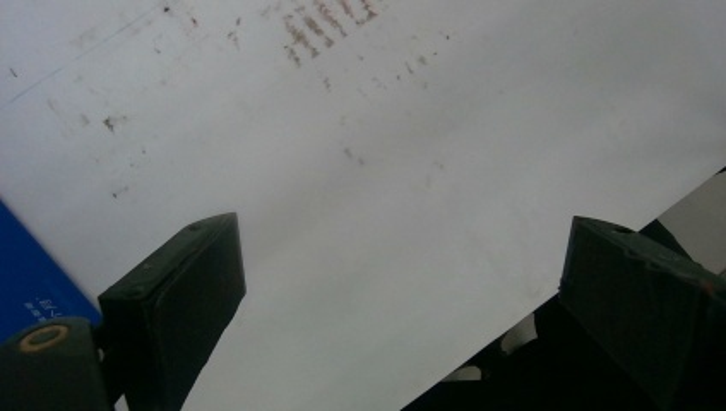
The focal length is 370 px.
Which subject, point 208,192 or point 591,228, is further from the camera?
point 208,192

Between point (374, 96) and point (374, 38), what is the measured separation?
0.036 metres

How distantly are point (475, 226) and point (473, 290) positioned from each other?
4.4 cm

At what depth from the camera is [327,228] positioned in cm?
24.0

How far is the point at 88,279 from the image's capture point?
0.226 m

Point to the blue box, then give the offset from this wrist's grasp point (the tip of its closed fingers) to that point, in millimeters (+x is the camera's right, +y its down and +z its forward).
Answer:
[33,283], offset (-187, 34, 84)

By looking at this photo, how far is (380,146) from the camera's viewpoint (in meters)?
0.239

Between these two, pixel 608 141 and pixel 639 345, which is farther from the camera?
pixel 608 141

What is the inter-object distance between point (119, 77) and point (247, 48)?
0.077m

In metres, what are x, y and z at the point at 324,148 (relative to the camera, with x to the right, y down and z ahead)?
(-0.025, -0.037, 0.236)

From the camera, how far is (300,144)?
0.234m

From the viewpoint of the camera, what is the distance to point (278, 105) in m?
0.230

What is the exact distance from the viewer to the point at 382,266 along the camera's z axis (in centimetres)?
24.6

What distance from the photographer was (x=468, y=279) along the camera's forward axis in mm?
253

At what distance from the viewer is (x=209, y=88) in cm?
22.5

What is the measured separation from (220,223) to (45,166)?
202mm

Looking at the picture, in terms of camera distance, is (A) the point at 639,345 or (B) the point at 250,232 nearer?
(A) the point at 639,345

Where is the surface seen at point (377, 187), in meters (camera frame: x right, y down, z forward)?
(0.009, -0.012, 0.241)
